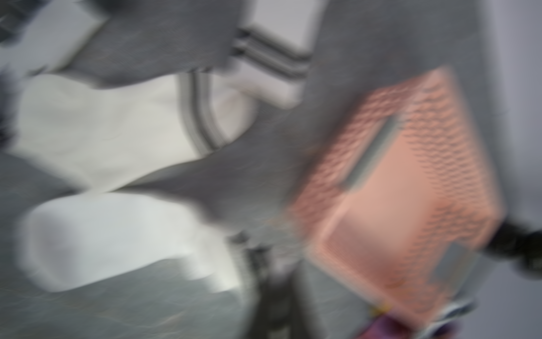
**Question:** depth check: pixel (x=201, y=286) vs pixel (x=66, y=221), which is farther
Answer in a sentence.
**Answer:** Comparing pixel (x=201, y=286) with pixel (x=66, y=221), the object at greater depth is pixel (x=201, y=286).

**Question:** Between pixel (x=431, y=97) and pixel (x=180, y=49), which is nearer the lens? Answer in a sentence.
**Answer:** Out of pixel (x=180, y=49) and pixel (x=431, y=97), closest to the camera is pixel (x=180, y=49).

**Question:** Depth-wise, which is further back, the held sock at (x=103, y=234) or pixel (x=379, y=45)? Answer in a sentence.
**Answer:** In this photo, of the held sock at (x=103, y=234) and pixel (x=379, y=45), the more distant one is pixel (x=379, y=45).

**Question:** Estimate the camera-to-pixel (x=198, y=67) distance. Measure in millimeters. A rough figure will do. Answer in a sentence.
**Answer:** From where the picture was taken, pixel (x=198, y=67) is about 183 millimetres away.

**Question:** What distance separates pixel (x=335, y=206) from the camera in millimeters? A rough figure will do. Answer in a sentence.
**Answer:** The distance between the lens and pixel (x=335, y=206) is 173 millimetres.

